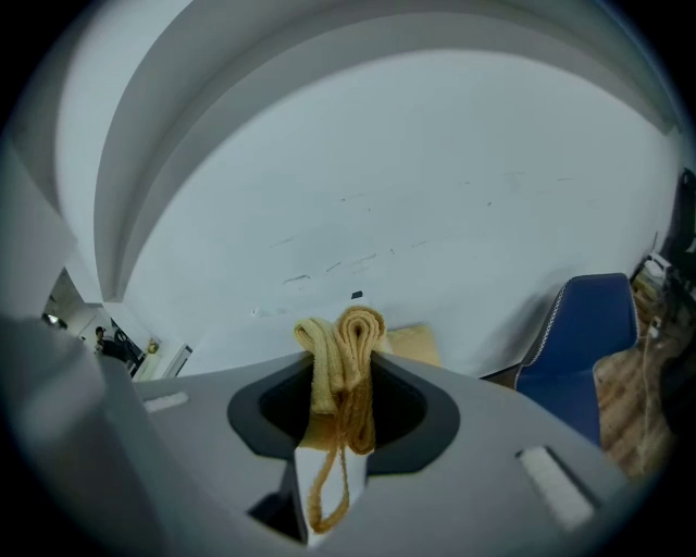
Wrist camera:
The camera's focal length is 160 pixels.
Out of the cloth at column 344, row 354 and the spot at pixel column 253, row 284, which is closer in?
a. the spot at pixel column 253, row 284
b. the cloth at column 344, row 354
b.
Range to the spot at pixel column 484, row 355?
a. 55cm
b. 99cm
a.
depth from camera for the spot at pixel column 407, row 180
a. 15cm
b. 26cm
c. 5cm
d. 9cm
b.
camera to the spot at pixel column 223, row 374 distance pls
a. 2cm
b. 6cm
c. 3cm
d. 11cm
b.
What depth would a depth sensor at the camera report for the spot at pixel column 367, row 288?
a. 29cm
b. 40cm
b.
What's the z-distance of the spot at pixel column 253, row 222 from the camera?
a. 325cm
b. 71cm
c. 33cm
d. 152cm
c.
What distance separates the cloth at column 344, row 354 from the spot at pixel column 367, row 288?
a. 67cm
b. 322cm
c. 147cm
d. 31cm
d.
